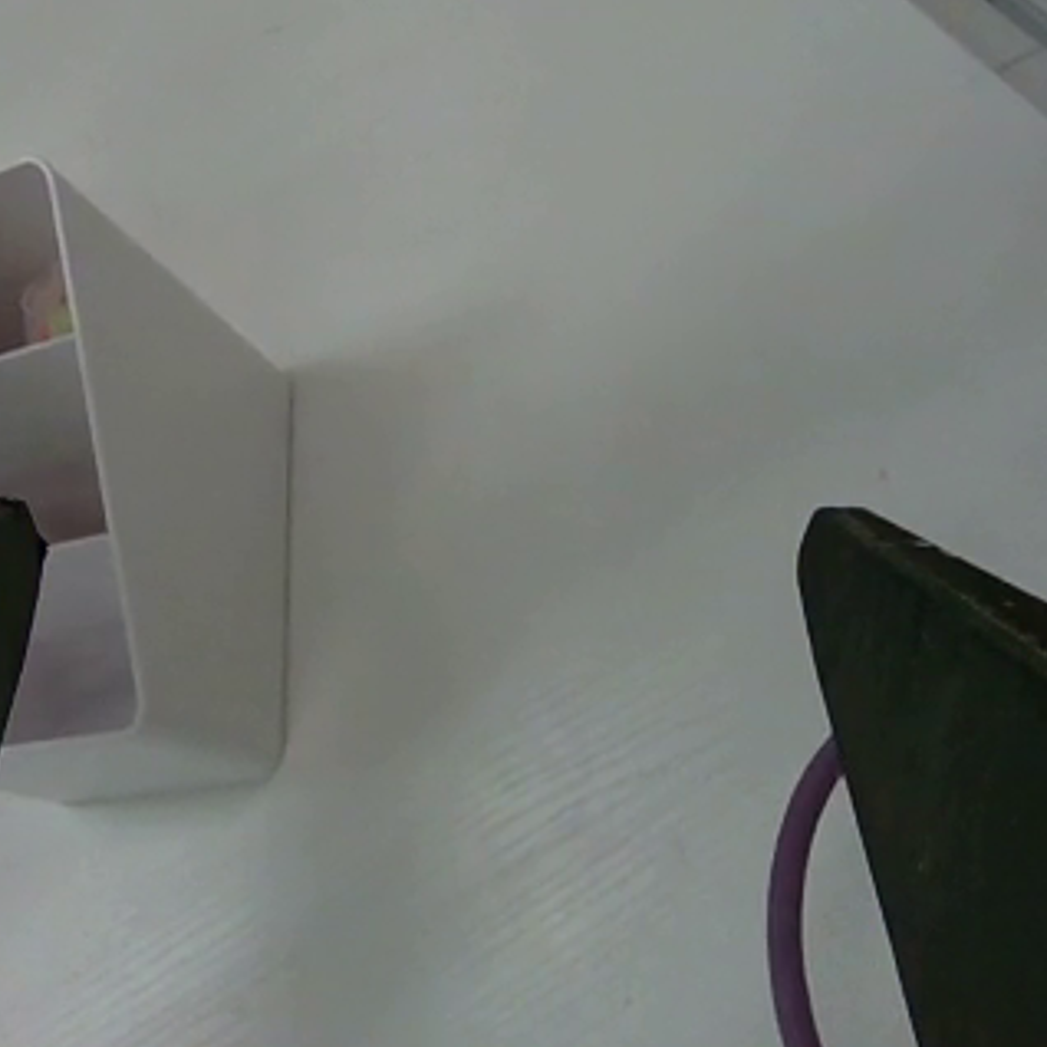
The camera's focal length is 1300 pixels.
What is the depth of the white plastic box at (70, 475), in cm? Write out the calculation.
Real span ~ 18.5 cm
Opposite edges: (23, 167), (119, 795)
Apparent span = sqrt((119 - 23)**2 + (795 - 167)**2) = 635 px
Distance from the camera = focal length * real span / apparent span = 1300 * 18.5 / 635 = 37.9 cm
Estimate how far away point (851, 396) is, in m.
0.36
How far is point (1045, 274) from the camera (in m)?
0.35
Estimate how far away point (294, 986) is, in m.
0.36
